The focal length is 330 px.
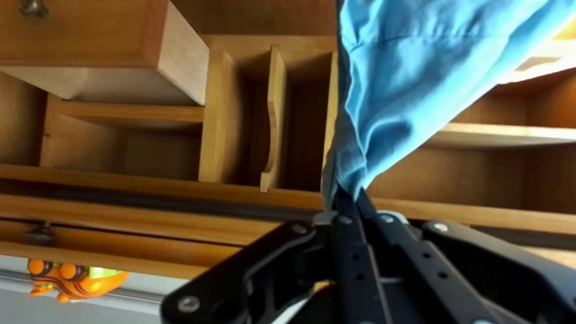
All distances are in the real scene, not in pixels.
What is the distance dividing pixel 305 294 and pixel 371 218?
0.123 feet

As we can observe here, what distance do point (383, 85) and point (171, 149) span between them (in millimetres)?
427

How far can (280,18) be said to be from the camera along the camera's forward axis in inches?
21.77

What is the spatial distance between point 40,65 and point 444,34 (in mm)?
323

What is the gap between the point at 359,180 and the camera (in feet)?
0.464

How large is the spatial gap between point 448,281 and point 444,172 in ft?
1.413

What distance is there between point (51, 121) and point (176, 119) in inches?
6.39

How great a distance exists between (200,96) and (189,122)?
1.43 inches

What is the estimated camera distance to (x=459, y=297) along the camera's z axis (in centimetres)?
7.8

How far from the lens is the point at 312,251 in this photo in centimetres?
11.9

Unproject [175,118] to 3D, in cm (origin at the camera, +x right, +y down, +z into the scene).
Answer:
(-13.4, -5.3, 38.5)

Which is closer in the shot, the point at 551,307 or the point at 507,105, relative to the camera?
the point at 551,307

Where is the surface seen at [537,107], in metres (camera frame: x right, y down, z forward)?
(0.322, -0.073, 0.430)

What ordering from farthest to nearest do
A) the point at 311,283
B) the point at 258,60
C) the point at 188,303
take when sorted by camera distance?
1. the point at 258,60
2. the point at 311,283
3. the point at 188,303

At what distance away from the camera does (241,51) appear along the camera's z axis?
38.1 cm

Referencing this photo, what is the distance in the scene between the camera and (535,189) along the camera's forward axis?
42.4 cm

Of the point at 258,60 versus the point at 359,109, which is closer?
the point at 359,109

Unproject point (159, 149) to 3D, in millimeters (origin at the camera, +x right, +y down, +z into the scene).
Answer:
(-203, -22, 513)

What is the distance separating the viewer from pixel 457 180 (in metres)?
0.472

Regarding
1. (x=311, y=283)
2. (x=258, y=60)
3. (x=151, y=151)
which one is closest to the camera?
(x=311, y=283)

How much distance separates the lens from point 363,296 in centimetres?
7.9

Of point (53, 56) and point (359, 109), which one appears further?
point (53, 56)

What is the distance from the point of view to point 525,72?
38.7 cm
